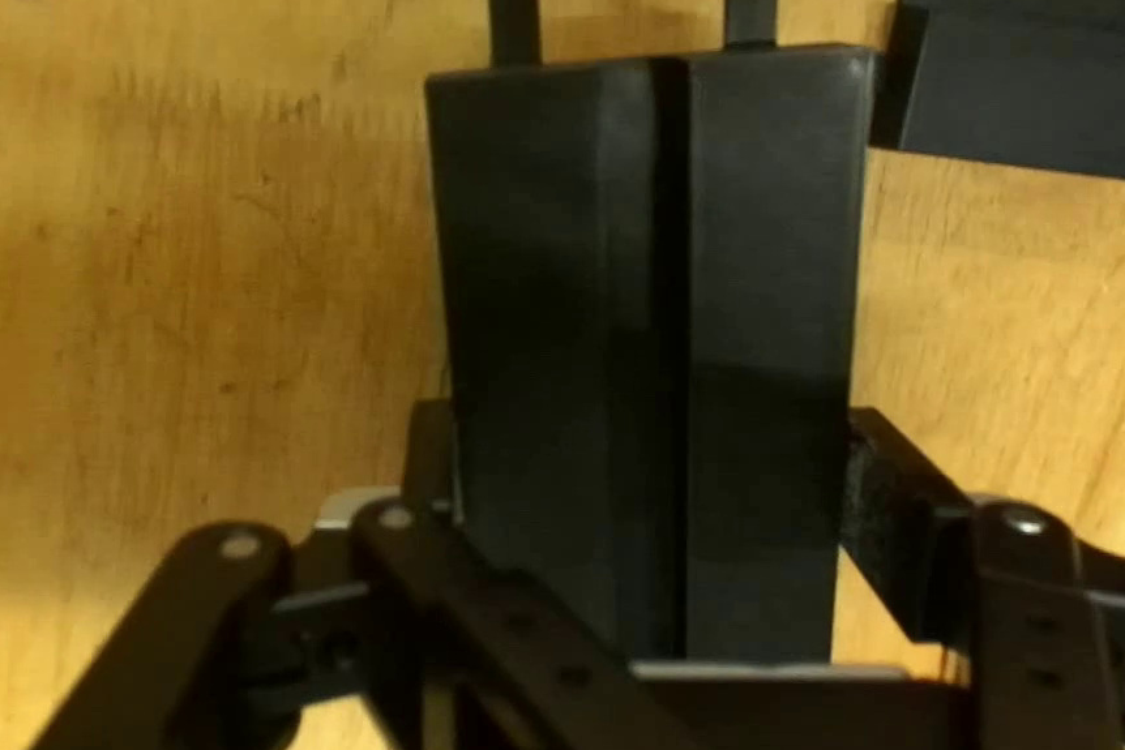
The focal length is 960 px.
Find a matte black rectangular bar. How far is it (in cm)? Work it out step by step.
Position in the image: (783, 101)
Edges: (689, 352), (850, 353)
Span in the image = sqrt((850 - 689)^2 + (353 - 352)^2) = 161 px
Real span: about 2.5 cm
Distance from the camera = focal length * real span / span in the image = 960 * 2.5 / 161 = 14.9 cm
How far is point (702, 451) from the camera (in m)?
0.16
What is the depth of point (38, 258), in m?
0.19
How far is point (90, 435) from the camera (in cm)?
20.1
